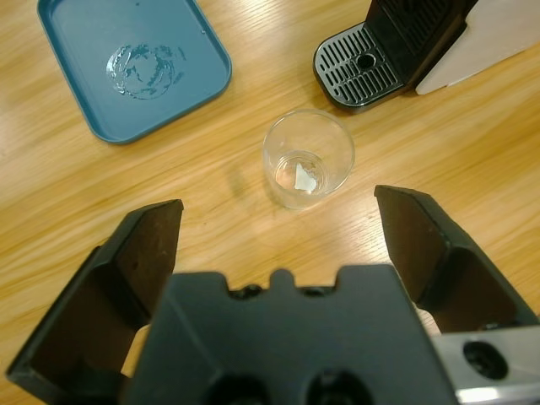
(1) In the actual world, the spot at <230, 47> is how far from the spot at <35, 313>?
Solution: About 14.2 inches
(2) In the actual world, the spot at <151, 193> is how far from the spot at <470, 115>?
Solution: About 14.5 inches
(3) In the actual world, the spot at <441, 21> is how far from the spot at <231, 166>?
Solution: About 8.6 inches
